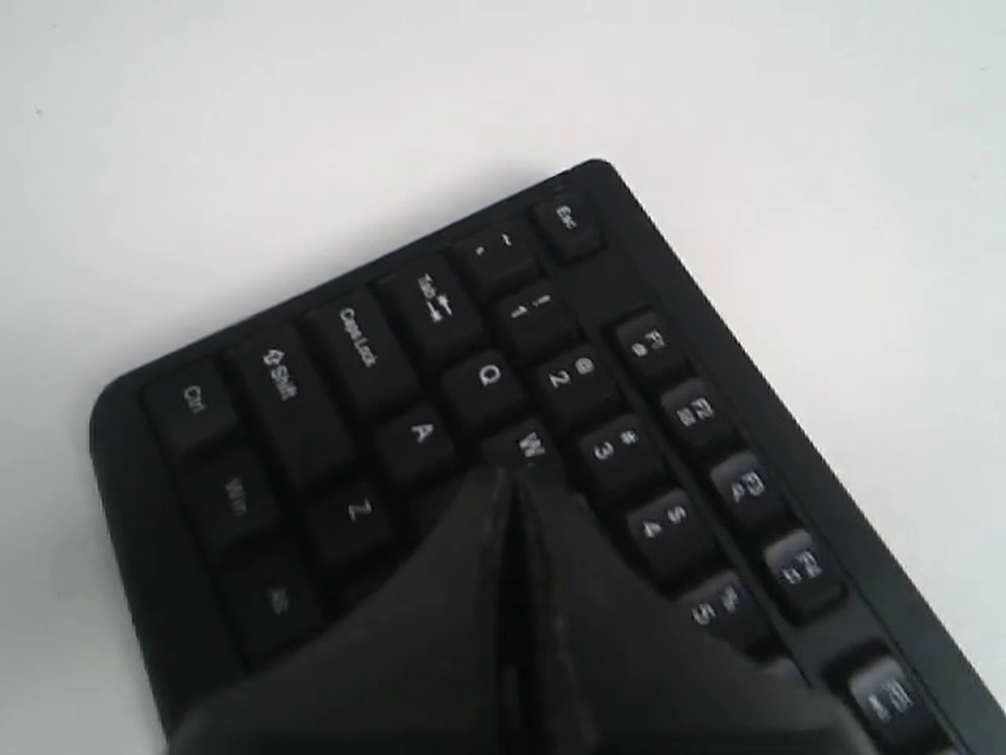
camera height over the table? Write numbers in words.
eighteen centimetres

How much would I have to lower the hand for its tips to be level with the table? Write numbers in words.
six centimetres

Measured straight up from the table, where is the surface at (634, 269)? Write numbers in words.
two centimetres

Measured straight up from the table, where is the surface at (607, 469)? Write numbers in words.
two centimetres

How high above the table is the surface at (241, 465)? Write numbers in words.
two centimetres

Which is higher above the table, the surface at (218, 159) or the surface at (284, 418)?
the surface at (284, 418)

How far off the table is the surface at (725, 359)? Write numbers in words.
two centimetres

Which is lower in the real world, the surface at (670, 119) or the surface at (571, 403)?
the surface at (670, 119)

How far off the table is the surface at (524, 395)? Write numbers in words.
two centimetres

